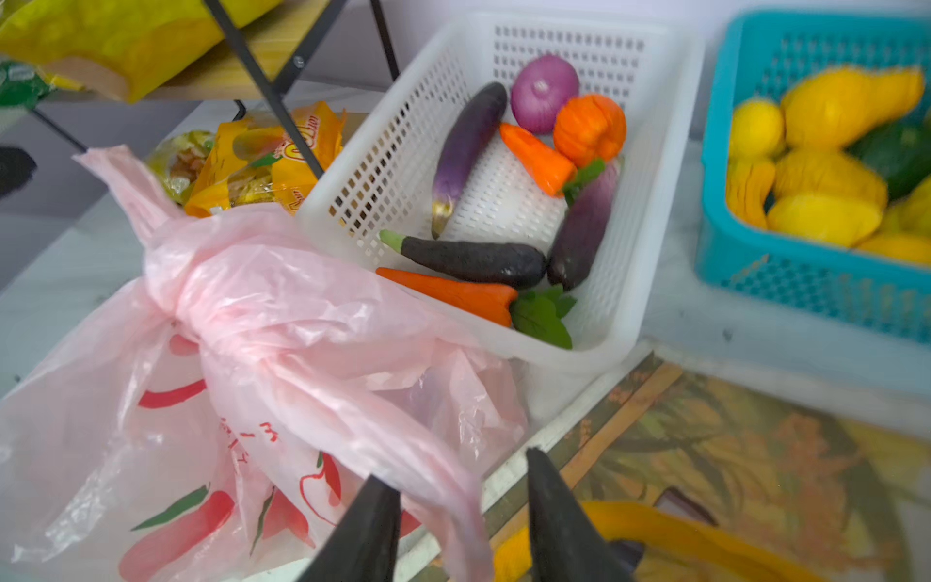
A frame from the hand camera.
Camera frame vertical offset sign from the tool axis for the eggplant at pixel x=483, y=112 ... up
fingertips to the teal basket at pixel x=842, y=283 ... 11.4 inches
jaw tips to the eggplant at pixel x=483, y=112 forward along the tool axis ... 14.1 inches
hand lateral shift for the eggplant at pixel x=483, y=112 ... right 1.3 inches
